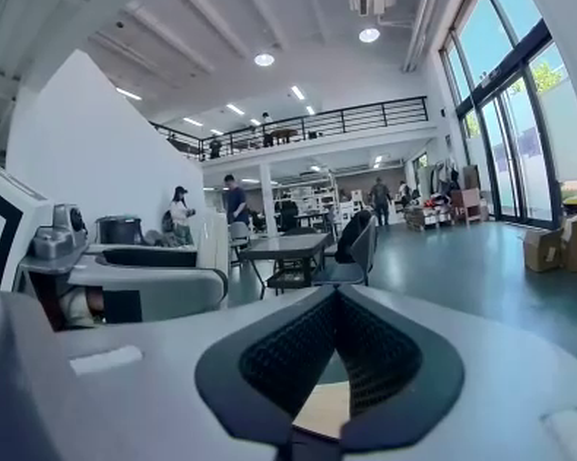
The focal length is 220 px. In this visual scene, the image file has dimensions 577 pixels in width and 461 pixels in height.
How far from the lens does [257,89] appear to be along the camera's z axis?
6219 millimetres

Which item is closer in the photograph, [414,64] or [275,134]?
[414,64]

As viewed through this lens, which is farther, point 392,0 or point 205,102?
point 205,102

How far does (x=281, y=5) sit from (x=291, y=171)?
15.187 feet

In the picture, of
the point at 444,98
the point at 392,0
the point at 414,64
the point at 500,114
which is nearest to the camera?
the point at 500,114

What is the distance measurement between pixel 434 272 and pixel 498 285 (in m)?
0.729

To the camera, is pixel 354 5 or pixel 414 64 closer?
pixel 354 5

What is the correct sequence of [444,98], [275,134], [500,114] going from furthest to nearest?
[275,134] > [444,98] > [500,114]

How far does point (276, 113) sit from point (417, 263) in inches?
252.75

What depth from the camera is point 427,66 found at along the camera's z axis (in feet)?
12.716

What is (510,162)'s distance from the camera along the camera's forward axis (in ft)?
7.522

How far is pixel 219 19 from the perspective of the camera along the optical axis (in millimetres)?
4230

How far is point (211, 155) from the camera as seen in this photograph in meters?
7.346

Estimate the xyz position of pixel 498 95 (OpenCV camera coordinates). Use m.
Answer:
(3.306, -2.043, 2.067)

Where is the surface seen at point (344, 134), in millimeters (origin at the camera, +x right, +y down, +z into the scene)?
(1456, -2591, 5494)

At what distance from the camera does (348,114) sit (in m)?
5.506

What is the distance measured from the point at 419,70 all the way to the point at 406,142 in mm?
2235

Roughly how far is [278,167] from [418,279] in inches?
214.21

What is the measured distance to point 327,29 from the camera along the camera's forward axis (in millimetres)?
4517

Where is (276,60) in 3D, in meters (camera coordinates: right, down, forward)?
(-0.617, -5.253, 5.765)

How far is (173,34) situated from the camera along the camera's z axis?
4.585 metres

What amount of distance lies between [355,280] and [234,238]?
8.603ft

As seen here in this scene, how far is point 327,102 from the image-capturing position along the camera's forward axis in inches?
222.50
